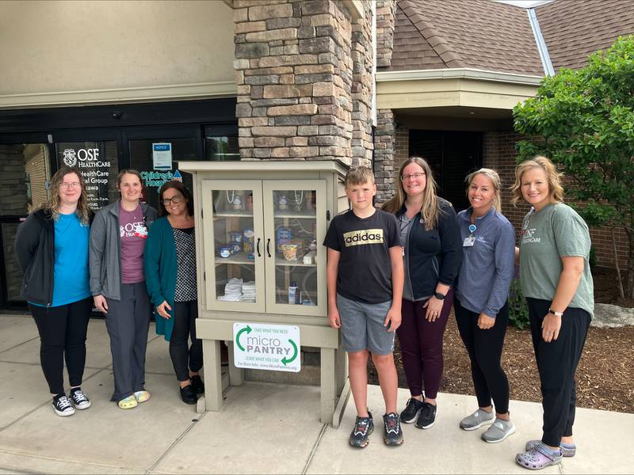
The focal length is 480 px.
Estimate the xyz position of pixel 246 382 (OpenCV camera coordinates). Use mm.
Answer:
(-637, 1307, 4336)

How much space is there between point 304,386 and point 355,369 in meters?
1.08

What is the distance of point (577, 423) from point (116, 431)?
11.1 ft

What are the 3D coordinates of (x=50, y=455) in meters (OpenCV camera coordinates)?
(-1.80, 1.47, 3.25)

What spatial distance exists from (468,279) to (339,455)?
144 centimetres

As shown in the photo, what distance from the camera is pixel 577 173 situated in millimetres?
6062

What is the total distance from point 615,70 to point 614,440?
4104mm

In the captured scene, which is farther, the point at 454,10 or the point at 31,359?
the point at 454,10

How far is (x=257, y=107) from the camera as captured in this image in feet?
13.4

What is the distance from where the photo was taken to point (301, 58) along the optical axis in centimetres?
396

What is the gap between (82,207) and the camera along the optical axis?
3.80 m

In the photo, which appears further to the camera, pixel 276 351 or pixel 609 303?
pixel 609 303

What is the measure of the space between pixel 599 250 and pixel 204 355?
7933mm

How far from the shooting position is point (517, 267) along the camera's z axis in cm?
342

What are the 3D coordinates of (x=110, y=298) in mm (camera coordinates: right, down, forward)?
(-1616, 481, 3775)

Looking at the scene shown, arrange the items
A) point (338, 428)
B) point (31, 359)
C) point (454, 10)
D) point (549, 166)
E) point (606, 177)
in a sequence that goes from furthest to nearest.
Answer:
point (454, 10), point (606, 177), point (31, 359), point (338, 428), point (549, 166)

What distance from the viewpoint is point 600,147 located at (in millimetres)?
5531

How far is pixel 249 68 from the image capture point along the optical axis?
13.4 feet

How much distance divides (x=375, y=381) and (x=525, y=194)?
2264mm

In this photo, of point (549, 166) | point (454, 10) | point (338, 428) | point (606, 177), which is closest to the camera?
point (549, 166)

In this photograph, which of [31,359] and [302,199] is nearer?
[302,199]

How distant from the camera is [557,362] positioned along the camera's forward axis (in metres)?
2.83

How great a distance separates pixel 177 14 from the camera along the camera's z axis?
5.47 meters
